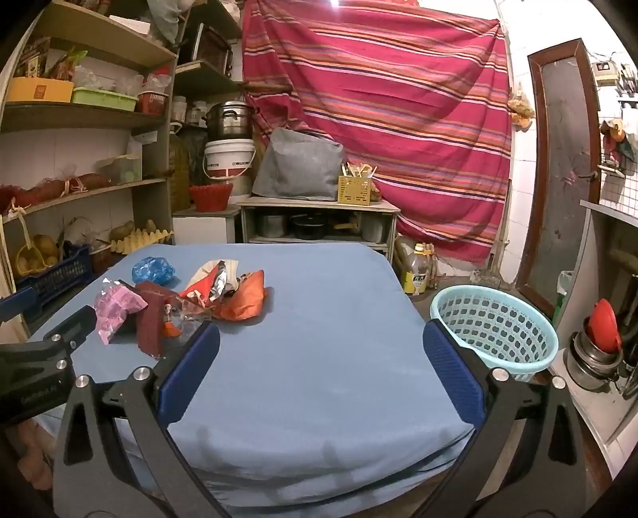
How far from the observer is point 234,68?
1223mm

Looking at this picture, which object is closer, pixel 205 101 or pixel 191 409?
pixel 191 409

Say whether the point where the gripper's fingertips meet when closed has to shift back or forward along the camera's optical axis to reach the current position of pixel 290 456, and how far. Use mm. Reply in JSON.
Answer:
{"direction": "forward", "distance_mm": 32}

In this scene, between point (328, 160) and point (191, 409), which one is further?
point (328, 160)

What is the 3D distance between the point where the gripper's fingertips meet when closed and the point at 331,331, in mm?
228

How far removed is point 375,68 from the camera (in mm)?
1131

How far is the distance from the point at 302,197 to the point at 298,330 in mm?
956

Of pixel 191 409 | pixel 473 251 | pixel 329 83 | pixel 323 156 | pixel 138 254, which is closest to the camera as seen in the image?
pixel 191 409

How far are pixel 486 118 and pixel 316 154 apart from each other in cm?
125.8

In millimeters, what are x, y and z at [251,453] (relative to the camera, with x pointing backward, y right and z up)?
(-159, -60, -178)

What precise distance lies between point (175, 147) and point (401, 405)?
1376 mm

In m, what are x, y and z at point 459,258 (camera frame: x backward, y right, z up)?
(-1.590, 1.026, -0.034)

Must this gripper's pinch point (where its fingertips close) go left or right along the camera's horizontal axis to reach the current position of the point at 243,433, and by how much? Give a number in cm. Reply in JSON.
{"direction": "left", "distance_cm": 7.3}

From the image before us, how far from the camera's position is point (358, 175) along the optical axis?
111.4cm

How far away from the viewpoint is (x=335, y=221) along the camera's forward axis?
1.275 metres

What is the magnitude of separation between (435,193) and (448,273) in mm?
623

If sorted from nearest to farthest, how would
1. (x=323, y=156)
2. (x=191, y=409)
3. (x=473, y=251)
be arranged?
(x=191, y=409) → (x=323, y=156) → (x=473, y=251)

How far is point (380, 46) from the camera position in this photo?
3.580ft

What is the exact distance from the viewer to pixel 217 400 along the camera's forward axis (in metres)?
0.214

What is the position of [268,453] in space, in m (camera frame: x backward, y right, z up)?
(-0.161, -0.045, -0.177)

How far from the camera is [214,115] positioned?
1131 mm

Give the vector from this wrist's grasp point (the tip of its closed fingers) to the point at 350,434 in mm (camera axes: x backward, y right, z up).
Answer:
(-56, 29, -134)

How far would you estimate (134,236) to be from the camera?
3.037 feet

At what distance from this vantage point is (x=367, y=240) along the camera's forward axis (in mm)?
1240

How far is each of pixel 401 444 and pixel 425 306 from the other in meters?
1.284

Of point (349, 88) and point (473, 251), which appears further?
point (473, 251)

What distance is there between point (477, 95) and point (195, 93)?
187.6 cm
